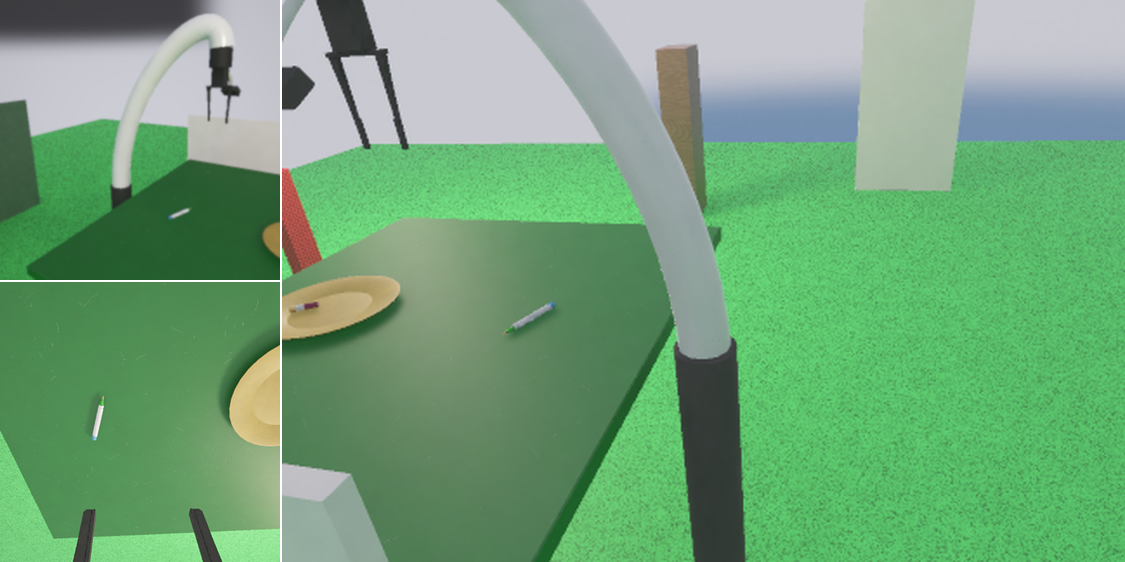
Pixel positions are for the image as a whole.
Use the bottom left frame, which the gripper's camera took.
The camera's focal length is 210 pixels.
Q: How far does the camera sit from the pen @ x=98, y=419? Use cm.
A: 43.6 centimeters.
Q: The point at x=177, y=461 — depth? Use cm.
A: 52.1 centimeters.
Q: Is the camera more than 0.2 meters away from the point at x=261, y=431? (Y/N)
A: Y.
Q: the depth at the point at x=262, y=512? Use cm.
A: 64.0 centimeters.
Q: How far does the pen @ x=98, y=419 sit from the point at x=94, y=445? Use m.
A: 0.078 meters.
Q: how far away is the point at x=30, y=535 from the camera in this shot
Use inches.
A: 77.9 inches.
